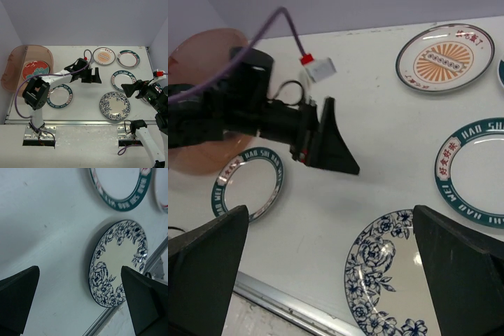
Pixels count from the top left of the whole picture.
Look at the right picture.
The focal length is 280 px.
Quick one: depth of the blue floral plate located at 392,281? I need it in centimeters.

44.1 cm

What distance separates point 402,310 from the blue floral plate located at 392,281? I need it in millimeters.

44 mm

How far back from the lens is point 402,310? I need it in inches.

16.4 in

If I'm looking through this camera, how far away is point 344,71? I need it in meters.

0.720 m

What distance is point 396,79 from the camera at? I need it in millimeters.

641 mm

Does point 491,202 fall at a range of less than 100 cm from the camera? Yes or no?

yes

